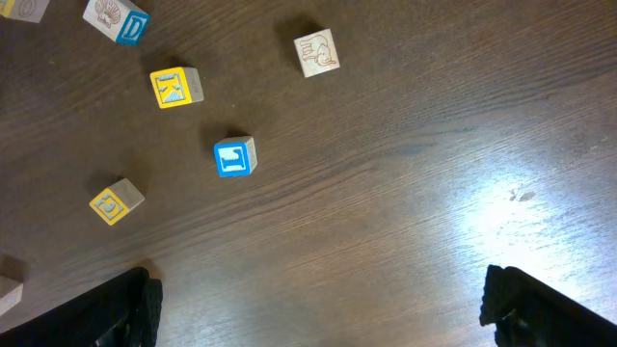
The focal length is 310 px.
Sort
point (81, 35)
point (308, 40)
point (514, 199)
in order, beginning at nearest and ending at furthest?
point (308, 40)
point (81, 35)
point (514, 199)

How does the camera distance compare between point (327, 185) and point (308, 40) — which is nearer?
point (308, 40)

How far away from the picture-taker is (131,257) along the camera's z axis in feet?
1.17

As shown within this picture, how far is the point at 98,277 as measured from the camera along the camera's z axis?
0.37 m

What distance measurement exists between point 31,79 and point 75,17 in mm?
79

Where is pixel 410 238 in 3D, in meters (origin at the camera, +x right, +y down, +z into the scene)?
(0.111, 0.070, 0.331)

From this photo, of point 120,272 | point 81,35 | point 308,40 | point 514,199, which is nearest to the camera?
point 308,40

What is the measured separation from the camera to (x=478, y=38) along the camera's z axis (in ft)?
0.88

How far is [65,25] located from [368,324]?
0.44 meters

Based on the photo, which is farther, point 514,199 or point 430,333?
point 430,333

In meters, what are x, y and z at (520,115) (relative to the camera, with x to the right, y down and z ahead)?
(0.198, -0.053, 0.287)

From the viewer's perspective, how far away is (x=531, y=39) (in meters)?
0.27

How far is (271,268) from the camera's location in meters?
0.35

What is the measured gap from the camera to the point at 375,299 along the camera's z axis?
0.36m

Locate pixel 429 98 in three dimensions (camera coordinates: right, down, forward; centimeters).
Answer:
(11.4, -6.8, 28.6)

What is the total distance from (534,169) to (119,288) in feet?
1.15

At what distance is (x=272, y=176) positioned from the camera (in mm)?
317

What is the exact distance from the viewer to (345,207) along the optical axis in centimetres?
32.4

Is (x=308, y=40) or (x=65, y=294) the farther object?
(x=65, y=294)

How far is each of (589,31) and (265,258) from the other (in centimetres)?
36.7

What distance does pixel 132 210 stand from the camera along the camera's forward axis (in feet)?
1.11

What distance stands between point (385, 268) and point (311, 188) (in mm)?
123

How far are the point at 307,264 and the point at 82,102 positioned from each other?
283 millimetres
